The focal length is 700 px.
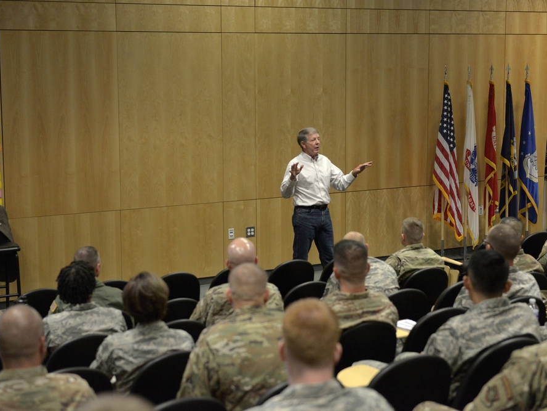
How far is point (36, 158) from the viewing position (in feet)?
24.1

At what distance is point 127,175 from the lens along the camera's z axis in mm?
7786

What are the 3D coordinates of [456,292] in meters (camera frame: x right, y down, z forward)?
(1.27, 0.60, 4.80)

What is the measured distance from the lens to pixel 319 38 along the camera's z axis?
8563mm

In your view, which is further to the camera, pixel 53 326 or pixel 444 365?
pixel 53 326

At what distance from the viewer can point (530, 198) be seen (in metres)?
9.43

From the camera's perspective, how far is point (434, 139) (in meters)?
9.35

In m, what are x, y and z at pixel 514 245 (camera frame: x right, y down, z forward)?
(1.60, 0.27, 4.62)

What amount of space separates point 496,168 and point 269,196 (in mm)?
3321

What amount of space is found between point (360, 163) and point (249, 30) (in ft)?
7.23

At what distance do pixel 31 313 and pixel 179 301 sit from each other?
6.44 feet

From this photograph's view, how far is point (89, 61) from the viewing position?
7482 mm

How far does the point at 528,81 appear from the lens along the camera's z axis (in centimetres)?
942

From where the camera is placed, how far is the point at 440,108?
9329mm

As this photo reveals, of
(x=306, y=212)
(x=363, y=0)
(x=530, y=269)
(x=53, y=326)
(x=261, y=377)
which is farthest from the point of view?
(x=363, y=0)

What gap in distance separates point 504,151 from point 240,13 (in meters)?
4.04

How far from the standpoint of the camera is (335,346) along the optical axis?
7.41ft

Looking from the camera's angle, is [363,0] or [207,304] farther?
[363,0]

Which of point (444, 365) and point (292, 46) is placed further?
point (292, 46)

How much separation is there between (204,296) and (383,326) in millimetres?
1224

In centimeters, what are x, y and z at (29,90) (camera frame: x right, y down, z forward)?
(-253, -119, 726)

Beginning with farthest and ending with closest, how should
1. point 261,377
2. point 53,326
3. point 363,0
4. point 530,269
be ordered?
1. point 363,0
2. point 530,269
3. point 53,326
4. point 261,377

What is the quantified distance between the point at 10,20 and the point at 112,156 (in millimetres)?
1709
